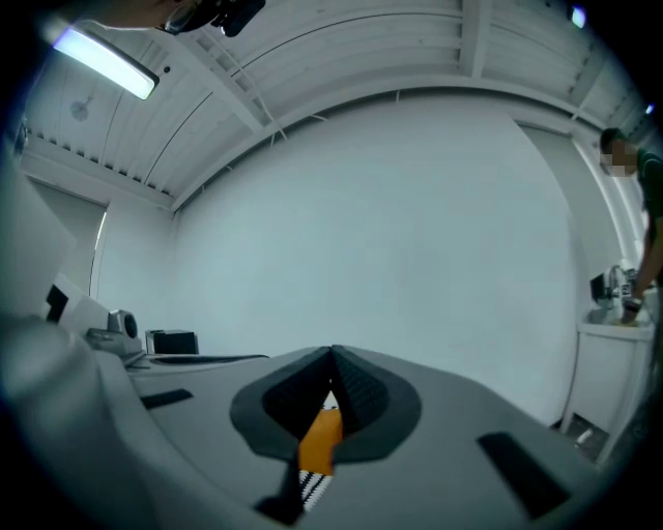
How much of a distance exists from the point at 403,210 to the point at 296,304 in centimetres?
70.4

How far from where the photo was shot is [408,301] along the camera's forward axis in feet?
2.038

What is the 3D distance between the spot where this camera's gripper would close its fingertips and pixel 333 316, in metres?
0.632

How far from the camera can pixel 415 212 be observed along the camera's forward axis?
26.07 inches

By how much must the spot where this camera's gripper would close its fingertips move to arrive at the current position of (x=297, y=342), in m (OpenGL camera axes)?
(-0.171, -0.325, -0.643)

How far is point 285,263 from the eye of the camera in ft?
2.749

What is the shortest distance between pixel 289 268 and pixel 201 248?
99.6 cm

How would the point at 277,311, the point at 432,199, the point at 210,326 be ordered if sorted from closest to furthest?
the point at 432,199, the point at 277,311, the point at 210,326

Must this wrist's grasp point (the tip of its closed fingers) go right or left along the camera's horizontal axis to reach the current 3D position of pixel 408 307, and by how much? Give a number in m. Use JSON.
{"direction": "right", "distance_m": 0.330}

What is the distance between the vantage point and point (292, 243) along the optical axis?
0.841m

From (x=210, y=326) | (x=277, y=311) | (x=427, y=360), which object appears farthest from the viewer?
(x=210, y=326)

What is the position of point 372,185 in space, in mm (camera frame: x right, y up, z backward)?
(207, 432, -746)

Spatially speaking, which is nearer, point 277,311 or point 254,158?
point 277,311

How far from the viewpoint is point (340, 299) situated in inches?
28.21

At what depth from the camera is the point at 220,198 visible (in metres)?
1.151

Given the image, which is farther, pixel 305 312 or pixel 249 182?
pixel 249 182

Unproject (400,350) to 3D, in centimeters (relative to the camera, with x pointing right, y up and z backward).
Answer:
(29.1, -35.2, -59.7)

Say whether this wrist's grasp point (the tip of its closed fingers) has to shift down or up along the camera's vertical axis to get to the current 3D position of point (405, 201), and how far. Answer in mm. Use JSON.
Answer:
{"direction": "up", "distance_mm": 379}

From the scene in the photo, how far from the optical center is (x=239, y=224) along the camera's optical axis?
3.307 feet

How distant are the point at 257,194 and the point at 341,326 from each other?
1.033 meters

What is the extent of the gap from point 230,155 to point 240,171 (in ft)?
0.584

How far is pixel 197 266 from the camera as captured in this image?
3.721 ft

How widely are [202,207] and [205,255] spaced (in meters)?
0.558

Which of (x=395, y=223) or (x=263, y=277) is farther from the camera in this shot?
(x=263, y=277)

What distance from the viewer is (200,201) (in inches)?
50.03

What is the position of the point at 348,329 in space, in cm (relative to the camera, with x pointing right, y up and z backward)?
(7.3, -27.9, -68.2)

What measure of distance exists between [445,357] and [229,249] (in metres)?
1.416
